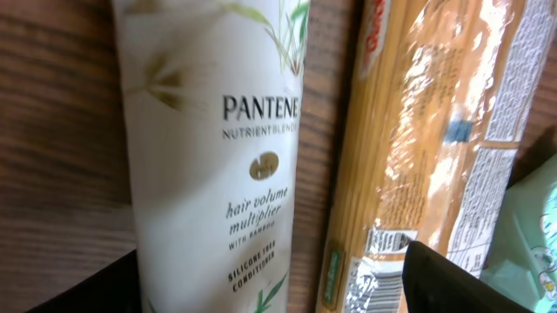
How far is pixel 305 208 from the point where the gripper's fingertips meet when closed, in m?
0.043

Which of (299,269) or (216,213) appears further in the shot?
(299,269)

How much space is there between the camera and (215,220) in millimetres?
63

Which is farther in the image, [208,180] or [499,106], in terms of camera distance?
[499,106]

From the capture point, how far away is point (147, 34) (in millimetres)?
54

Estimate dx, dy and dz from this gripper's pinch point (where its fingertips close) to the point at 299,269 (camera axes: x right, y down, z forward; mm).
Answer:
(11, 23, 48)

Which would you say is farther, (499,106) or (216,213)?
(499,106)

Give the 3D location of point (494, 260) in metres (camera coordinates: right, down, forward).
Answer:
(0.113, 0.054, 0.146)

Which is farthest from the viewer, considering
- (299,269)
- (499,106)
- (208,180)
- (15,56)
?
(299,269)

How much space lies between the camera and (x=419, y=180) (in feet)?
0.364

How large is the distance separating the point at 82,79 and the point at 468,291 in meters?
0.129

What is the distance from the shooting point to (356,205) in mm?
117

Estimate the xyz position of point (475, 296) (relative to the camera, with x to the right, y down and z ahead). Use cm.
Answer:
(4.3, 3.1, 6.1)

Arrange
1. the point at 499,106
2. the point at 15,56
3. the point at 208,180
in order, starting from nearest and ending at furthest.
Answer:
the point at 208,180 < the point at 15,56 < the point at 499,106

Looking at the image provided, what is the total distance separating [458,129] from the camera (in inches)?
4.24

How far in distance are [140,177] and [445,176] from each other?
0.109 meters

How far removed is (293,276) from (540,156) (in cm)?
17.1

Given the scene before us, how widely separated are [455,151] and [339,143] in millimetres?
46

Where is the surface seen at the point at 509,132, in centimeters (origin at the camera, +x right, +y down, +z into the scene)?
(9.6, -1.0, 11.6)

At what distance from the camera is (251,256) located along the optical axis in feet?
0.239

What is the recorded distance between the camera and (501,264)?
0.472 ft

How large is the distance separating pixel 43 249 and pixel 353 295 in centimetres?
12.5

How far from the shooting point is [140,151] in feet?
0.196

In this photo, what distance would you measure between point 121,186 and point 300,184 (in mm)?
74

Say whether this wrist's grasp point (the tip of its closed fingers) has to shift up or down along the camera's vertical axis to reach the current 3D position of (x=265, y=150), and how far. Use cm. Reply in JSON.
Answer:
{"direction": "up", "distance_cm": 3.5}

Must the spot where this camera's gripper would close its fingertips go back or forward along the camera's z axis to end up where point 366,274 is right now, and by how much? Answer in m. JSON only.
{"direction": "forward", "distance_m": 0.024}

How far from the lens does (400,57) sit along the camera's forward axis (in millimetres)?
101
